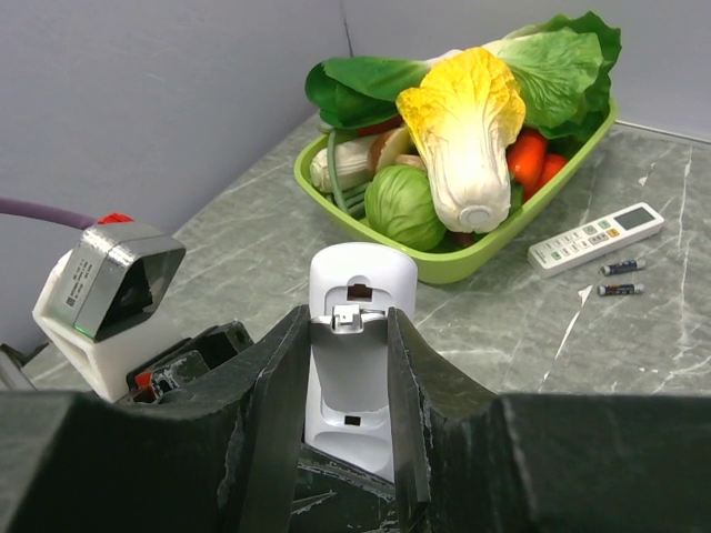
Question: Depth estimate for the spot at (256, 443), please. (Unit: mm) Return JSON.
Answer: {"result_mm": 70}

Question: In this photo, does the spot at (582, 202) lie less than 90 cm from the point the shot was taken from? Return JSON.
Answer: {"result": true}

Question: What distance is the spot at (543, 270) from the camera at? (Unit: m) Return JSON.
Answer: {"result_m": 0.464}

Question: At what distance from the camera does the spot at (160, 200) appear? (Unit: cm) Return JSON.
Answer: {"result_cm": 62.3}

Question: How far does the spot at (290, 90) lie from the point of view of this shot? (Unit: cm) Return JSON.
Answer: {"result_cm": 74.2}

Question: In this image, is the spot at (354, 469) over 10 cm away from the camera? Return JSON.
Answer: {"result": true}

